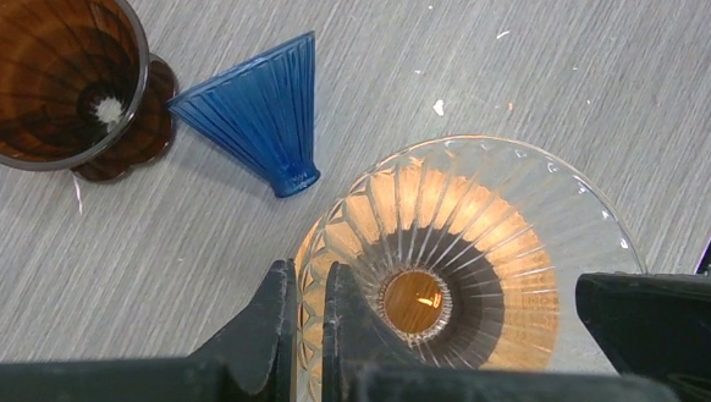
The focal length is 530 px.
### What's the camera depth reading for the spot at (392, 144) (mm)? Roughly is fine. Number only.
333

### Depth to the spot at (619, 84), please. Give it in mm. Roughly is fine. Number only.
346

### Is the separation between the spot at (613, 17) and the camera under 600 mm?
Yes.

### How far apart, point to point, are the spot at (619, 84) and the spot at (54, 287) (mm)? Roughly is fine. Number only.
377

